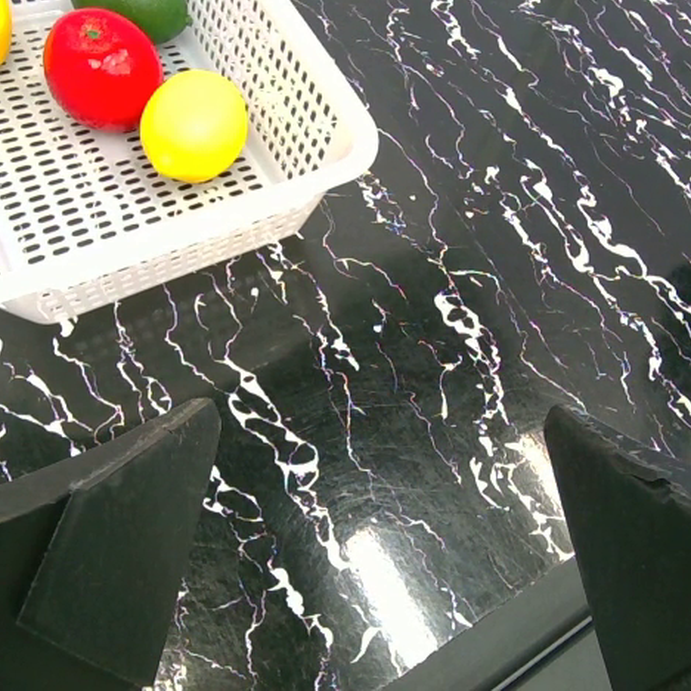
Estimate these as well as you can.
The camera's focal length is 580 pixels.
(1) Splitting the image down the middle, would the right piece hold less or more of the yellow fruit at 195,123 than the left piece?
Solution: less
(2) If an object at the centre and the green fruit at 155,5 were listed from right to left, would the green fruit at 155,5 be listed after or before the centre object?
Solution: after
